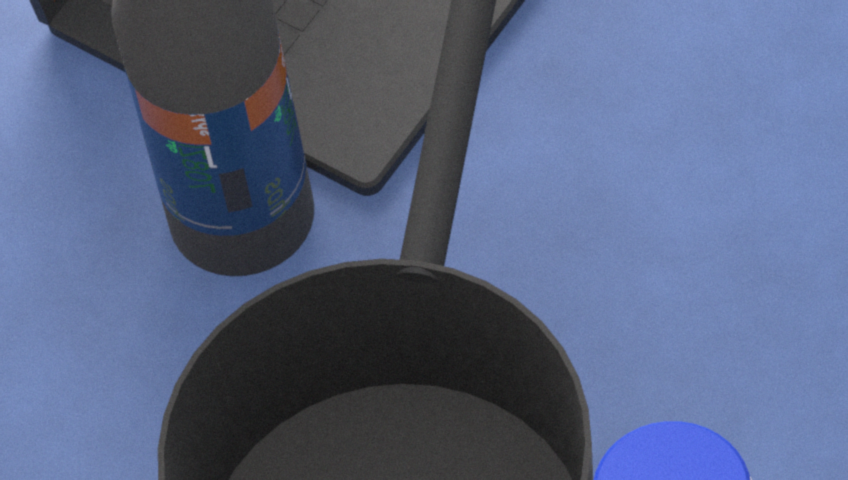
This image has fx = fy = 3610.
**Question:** What's the range from the camera to pixel (757, 133)?
**Answer:** Approximately 1.86 meters.

**Question:** distance camera pixel (557, 369)
**Answer:** Estimated at 1.69 meters.

**Question:** Under 3 meters from the camera, pixel (321, 388)?
**Answer:** yes

**Question:** If I drew a straight line from pixel (557, 369) to pixel (429, 229), how long would it be?
**Answer:** I get 0.09 meters.

**Question:** Depth estimate for pixel (503, 327), please.
**Answer:** 1.71 meters, roughly.

**Question:** What is the distance between the camera and pixel (284, 42)?
**Answer:** 1.90 meters, roughly.

**Question:** How far is pixel (331, 426) located from pixel (284, 42)?
**Answer:** approx 0.23 meters

**Question:** Length of the straight line joining pixel (321, 388) and pixel (503, 327)?
**Answer:** 0.12 meters

